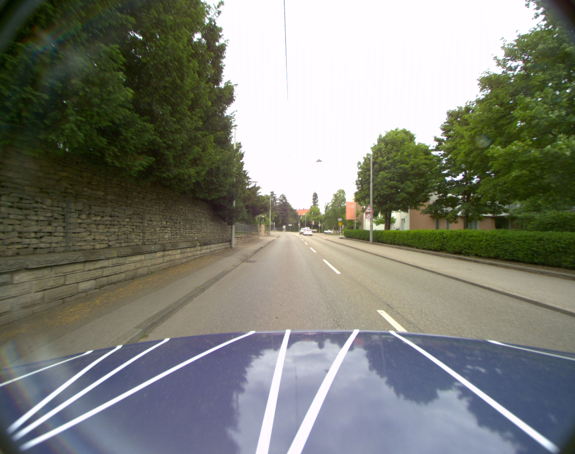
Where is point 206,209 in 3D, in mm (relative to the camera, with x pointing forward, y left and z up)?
(10959, 4436, 1070)

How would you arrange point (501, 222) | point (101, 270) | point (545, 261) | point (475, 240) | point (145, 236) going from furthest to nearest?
1. point (501, 222)
2. point (475, 240)
3. point (545, 261)
4. point (145, 236)
5. point (101, 270)

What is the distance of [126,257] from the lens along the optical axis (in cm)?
506

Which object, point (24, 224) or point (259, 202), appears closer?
point (24, 224)

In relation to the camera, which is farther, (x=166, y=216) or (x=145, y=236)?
(x=166, y=216)

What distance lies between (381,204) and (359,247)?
6757 mm

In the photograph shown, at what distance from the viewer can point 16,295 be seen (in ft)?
10.2

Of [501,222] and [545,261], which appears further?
[501,222]

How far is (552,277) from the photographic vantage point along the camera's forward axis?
6.43 meters

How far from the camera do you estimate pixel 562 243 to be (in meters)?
6.43

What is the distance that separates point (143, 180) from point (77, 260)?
219 cm

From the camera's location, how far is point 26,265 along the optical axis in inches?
131

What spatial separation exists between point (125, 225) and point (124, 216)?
25 centimetres

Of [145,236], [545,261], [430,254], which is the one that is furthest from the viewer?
[430,254]

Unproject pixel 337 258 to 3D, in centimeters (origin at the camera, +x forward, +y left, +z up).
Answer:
(1109, -271, -162)

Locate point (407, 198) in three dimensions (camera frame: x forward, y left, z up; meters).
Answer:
(18.12, -10.70, 2.79)

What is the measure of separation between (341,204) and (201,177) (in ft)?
154

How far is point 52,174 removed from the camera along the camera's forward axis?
3.83m

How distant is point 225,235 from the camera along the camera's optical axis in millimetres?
13481

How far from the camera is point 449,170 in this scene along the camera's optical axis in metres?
16.8

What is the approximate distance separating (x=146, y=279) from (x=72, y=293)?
197cm

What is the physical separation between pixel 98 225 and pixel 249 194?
13961 millimetres

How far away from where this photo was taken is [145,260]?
19.1 feet
